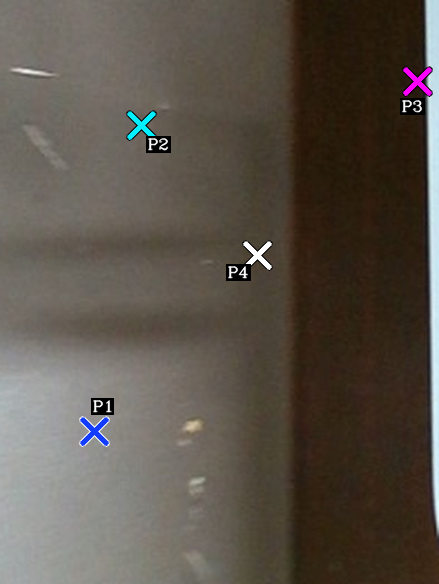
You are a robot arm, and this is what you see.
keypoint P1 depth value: 275 millimeters
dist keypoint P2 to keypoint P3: 90 millimeters
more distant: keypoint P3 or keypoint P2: keypoint P2
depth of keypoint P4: 299 millimeters
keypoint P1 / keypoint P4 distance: 78 millimeters
